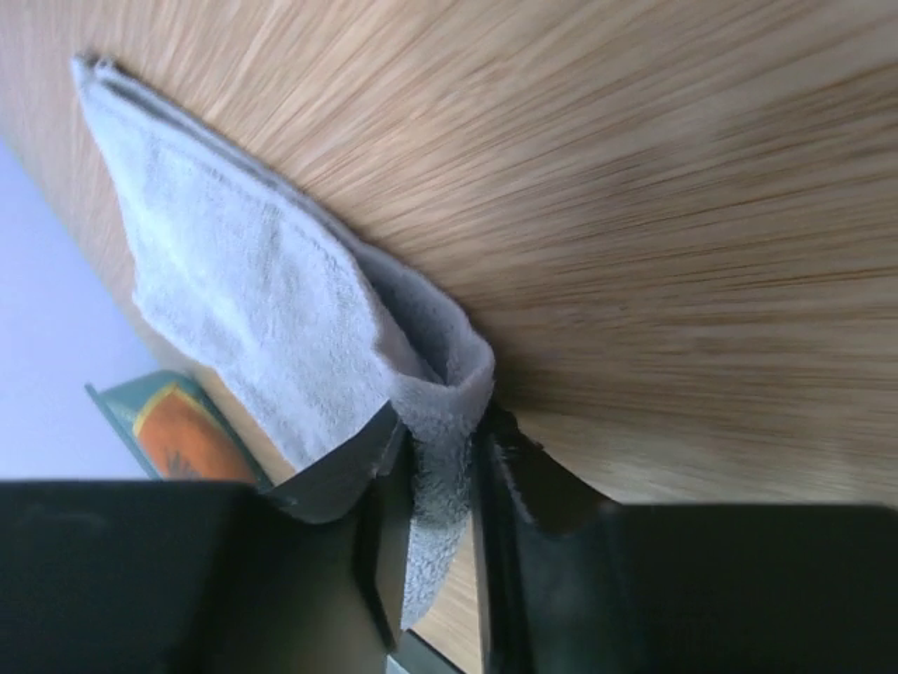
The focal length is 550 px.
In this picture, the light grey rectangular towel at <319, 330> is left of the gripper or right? left
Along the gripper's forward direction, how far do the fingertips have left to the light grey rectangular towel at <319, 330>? 0.035 m
